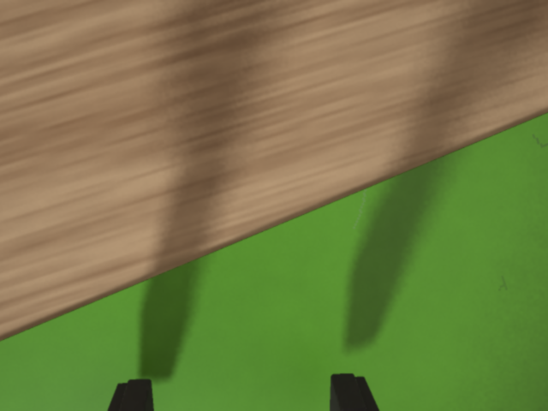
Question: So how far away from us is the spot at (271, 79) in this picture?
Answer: about 16cm

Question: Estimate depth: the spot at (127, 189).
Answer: about 16cm

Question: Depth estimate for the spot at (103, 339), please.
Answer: about 16cm

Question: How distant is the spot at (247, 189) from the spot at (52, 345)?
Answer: about 8cm

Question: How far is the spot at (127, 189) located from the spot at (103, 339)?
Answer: about 5cm

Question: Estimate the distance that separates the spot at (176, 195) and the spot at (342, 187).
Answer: about 5cm

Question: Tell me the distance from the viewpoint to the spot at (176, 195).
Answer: about 16cm

